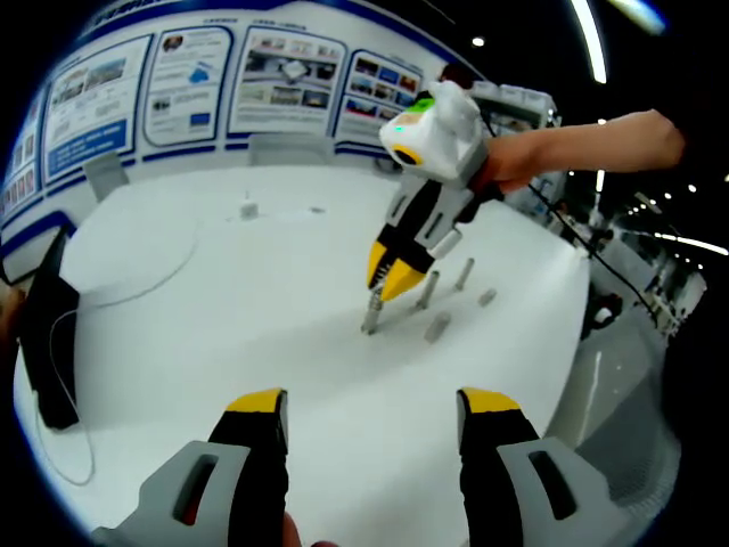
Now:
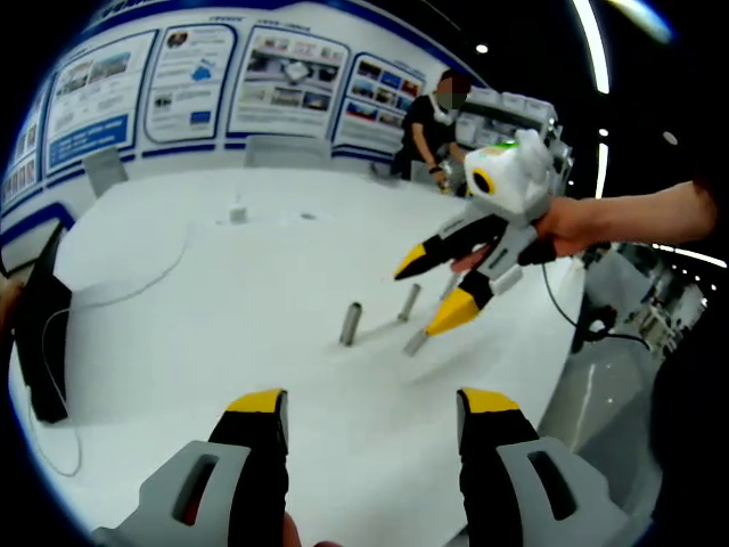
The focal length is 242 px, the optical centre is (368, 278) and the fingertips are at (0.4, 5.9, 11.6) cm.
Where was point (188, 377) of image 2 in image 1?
[195, 377]
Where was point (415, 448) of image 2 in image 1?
[418, 445]
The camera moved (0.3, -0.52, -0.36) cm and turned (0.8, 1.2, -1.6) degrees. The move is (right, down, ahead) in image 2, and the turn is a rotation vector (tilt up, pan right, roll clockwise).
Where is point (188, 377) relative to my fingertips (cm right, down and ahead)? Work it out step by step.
Same point in image 1: (195, 377)
Lens distortion: too large to triangulate
Estimated depth ~ 17.3 cm
Right of the camera ~ -17.5 cm
Down from the camera ~ 9.7 cm
Offset = (right, down, depth) - fingertips = (-17.5, 9.7, 17.3) - (0.4, 5.9, 11.6) = (-17.9, 3.8, 5.7) cm
Between the fingers? no
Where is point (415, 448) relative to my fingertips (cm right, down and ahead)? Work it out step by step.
Same point in image 1: (418, 445)
Lens distortion: too large to triangulate
Estimated depth ~ 18.1 cm
Right of the camera ~ 4.3 cm
Down from the camera ~ 15.7 cm
Offset = (right, down, depth) - fingertips = (4.3, 15.7, 18.1) - (0.4, 5.9, 11.6) = (3.9, 9.8, 6.5) cm
Between the fingers? no
